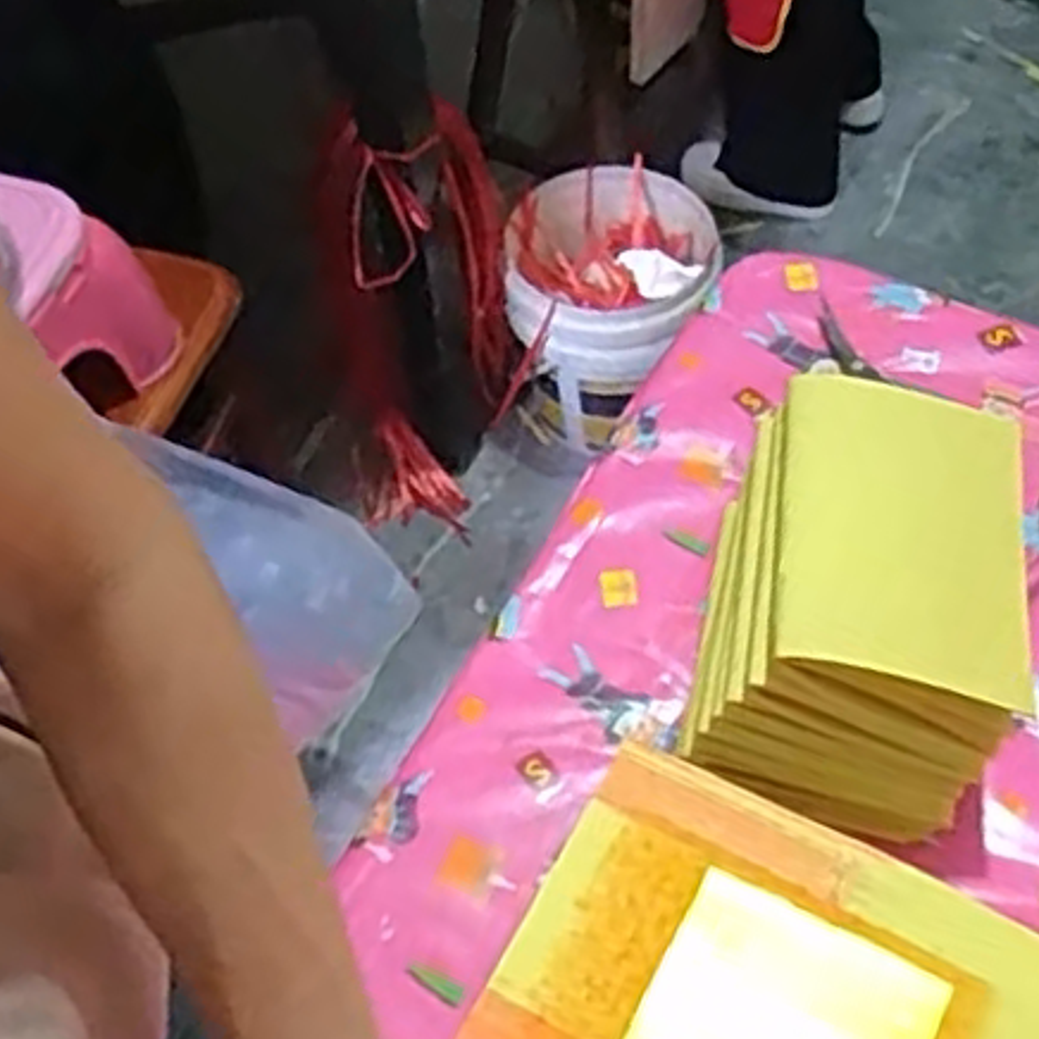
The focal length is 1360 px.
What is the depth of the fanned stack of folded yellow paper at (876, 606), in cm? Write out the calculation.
Endpoints: (858, 377), (858, 838)
Real size: about 21.0 cm
Size in the image = 838 - 377 = 461 px
Distance = focal length * real size / size in the image = 1360 * 21.0 / 461 = 62.0 cm
